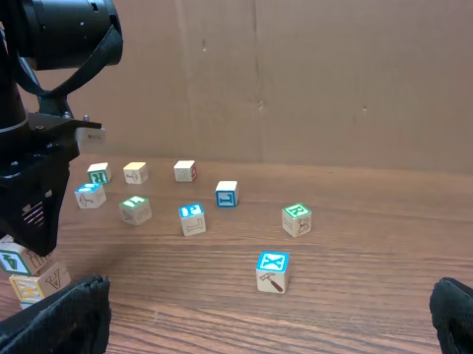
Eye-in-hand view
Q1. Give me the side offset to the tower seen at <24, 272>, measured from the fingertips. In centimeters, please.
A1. left by 22.2 cm

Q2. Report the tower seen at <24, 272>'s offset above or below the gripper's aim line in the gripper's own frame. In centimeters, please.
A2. down by 12.0 cm

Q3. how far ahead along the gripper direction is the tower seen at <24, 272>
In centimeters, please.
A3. approx. 14.1 cm

